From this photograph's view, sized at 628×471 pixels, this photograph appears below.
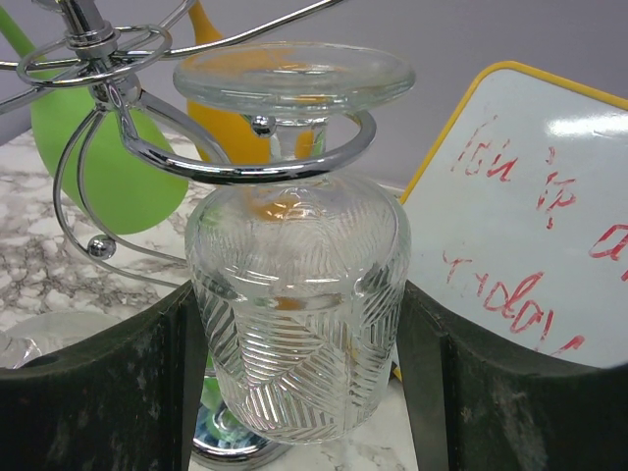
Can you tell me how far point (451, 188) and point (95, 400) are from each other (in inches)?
12.57

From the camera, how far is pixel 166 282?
1.539 feet

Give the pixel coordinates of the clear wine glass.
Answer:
(294, 383)

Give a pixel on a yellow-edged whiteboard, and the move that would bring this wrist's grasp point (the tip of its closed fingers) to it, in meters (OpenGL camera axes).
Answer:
[529, 226], offset (0.170, 0.029, -0.145)

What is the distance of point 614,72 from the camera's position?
38.5cm

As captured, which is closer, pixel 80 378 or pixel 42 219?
pixel 80 378

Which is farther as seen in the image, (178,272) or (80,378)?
(178,272)

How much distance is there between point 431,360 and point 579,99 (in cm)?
27.6

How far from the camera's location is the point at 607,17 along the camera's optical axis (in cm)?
35.8

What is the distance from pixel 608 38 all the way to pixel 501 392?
1.487 feet

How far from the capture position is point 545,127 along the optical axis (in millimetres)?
291

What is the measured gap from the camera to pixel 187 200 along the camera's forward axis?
575 millimetres

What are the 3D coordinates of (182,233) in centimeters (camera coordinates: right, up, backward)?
(-18.6, 0.7, -53.0)

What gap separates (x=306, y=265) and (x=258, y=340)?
0.093ft

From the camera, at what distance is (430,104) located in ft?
1.59

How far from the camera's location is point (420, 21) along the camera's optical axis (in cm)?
42.2

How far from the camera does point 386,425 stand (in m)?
0.35

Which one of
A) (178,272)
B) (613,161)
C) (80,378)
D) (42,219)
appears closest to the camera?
(80,378)

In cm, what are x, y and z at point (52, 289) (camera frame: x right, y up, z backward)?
(-32.6, -6.4, -46.9)
